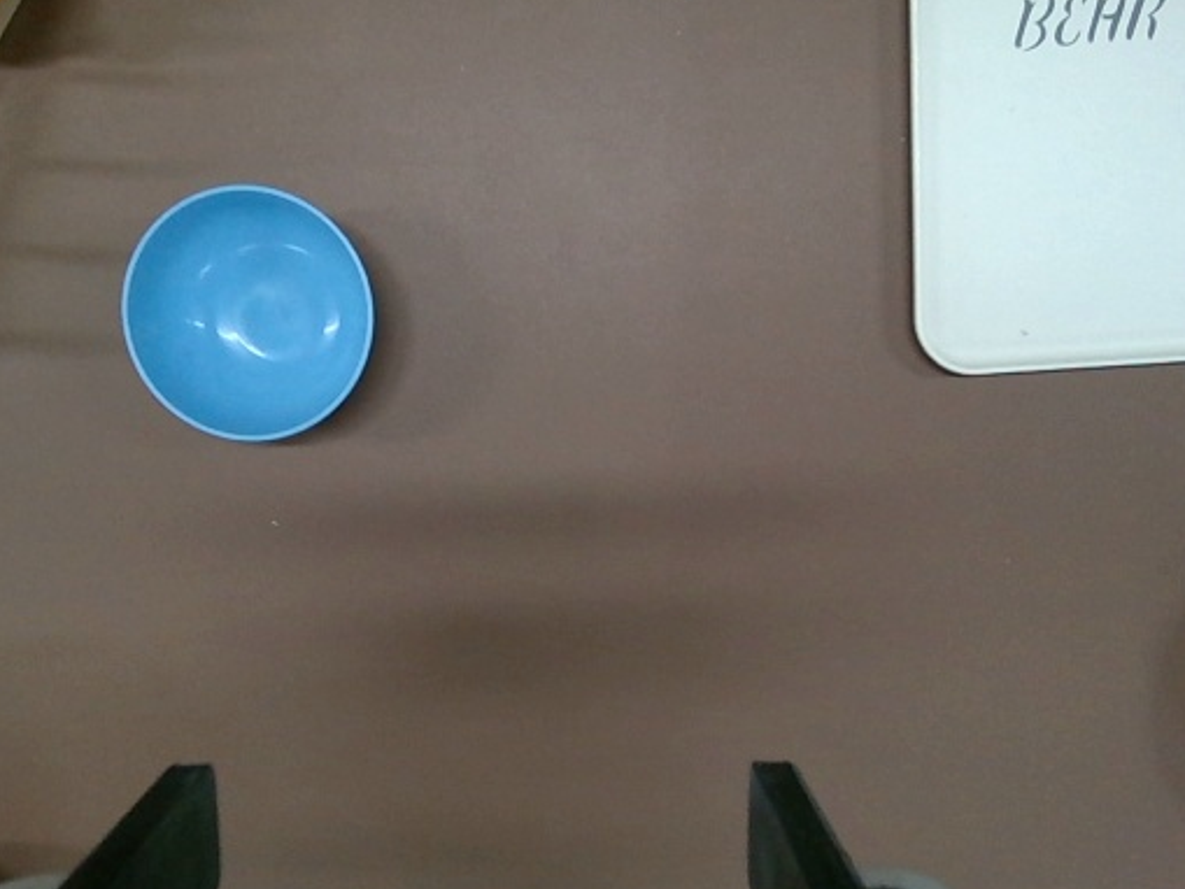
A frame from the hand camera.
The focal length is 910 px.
The blue bowl @ (247,313) is fixed in place; which horizontal direction should the white plate @ (1097,12) be shifted to reach it?
[A] right [B] left
[B] left

Is a gripper opening of 300 millimetres too small to fit around the blue bowl @ (247,313)?
[A] Yes [B] No
[B] No

The white plate @ (1097,12) remains still. In the picture, must the blue bowl @ (247,313) travel down or up to get to it?
[A] down [B] up
[B] up

